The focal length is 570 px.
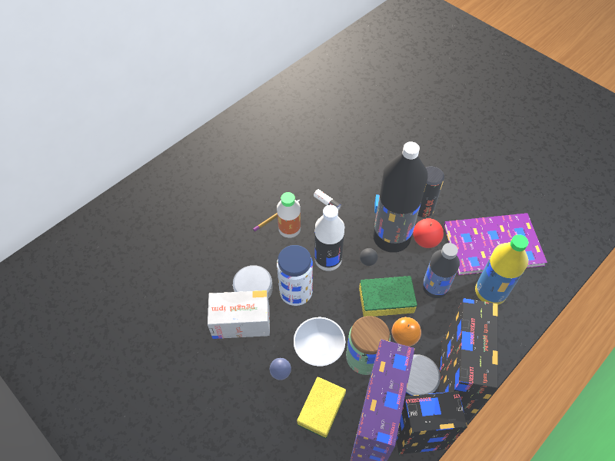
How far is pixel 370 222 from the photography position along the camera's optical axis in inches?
53.37

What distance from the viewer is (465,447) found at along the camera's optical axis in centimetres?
178.0

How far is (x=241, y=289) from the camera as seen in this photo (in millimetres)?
1222

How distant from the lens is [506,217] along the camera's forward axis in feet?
4.403

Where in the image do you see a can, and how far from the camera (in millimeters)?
[423,376], 1116 millimeters

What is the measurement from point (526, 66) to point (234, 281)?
106.4cm

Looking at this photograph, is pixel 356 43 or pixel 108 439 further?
pixel 356 43

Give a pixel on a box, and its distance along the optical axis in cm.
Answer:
[238, 314], 114.6 cm

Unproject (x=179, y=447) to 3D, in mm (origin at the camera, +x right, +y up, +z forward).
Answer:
(-242, -410, 1081)

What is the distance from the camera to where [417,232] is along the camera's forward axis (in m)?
1.282

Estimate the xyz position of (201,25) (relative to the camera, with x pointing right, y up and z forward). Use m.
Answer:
(-0.242, 0.469, 1.311)

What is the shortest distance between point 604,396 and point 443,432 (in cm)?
73.4

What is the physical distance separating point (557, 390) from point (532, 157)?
859mm

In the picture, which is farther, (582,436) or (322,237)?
(582,436)

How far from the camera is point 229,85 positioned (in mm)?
1510

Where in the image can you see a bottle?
(288, 216)

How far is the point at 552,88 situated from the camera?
159.5 centimetres

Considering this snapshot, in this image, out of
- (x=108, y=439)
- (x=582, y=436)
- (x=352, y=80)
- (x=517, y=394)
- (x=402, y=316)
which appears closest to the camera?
(x=108, y=439)

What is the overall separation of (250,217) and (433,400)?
24.45 inches

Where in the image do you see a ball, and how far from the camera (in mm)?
(280, 369), 1120 mm

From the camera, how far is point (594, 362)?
1927mm
